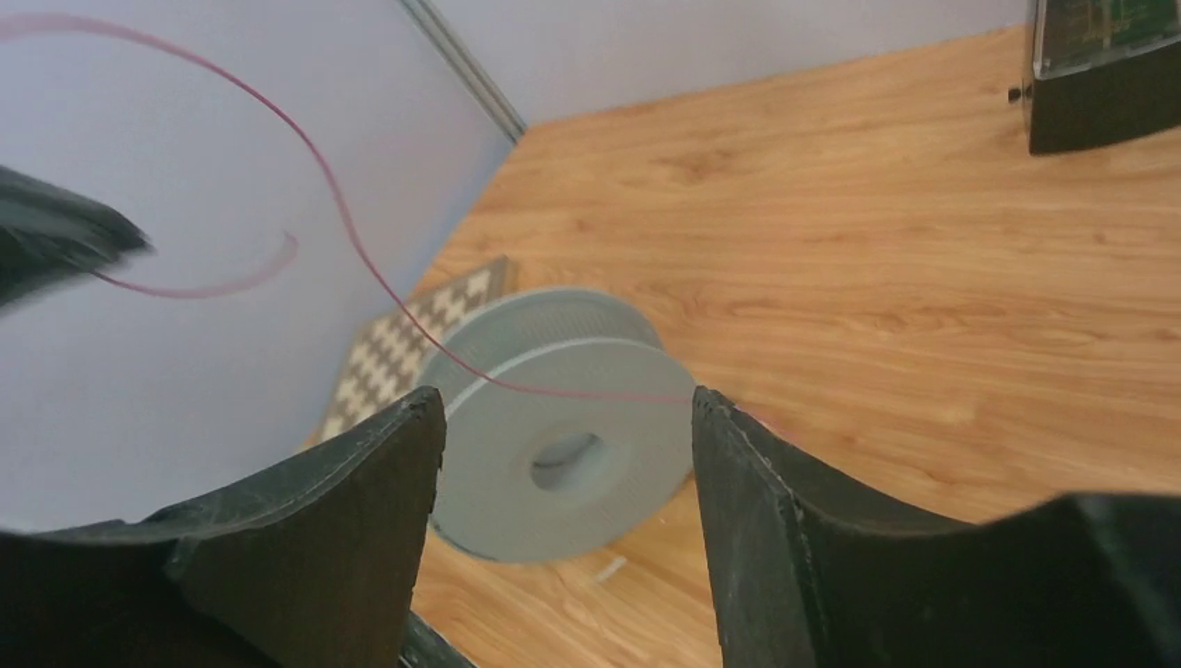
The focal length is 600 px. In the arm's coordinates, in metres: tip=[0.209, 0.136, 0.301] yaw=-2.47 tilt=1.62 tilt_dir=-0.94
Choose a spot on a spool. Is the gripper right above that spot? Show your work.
Spool: pixel (563, 466)
Spot straight below the gripper: below the picture
Offset right in the picture ≈ -0.140 m
Offset up in the picture ≈ 0.128 m
Picture right, in the arm's axes = (cos(yaw), sin(yaw)) = (cos(-2.47), sin(-2.47)) = (-0.783, -0.622)
Picture up, in the arm's axes = (-sin(yaw), cos(yaw)) = (0.622, -0.783)
Move = offset right × picture right + offset up × picture up = -0.140 × (-0.783, -0.622) + 0.128 × (0.622, -0.783) = (0.189, -0.013) m
Target = tip + move = (0.209, 0.136) + (0.189, -0.013) = (0.398, 0.123) m
Distance to move = √(0.189² + (-0.013)²) = 0.189 m
Lined up (within 0.02 m)? 0.189 ≥ 0.02, so no
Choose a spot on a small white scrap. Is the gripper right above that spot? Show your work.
Small white scrap: pixel (617, 564)
Spot straight below the gripper: below the picture
Offset right in the picture ≈ -0.150 m
Offset up in the picture ≈ 0.092 m
Picture right, in the arm's axes = (cos(yaw), sin(yaw)) = (cos(-2.47), sin(-2.47)) = (-0.783, -0.622)
Picture up, in the arm's axes = (-sin(yaw), cos(yaw)) = (0.622, -0.783)
Move = offset right × picture right + offset up × picture up = -0.150 × (-0.783, -0.622) + 0.092 × (0.622, -0.783) = (0.175, 0.021) m
Target = tip + move = (0.209, 0.136) + (0.175, 0.021) = (0.384, 0.157) m
Distance to move = √(0.175² + 0.021²) = 0.176 m
Lined up (within 0.02 m)? 0.176 ≥ 0.02, so no
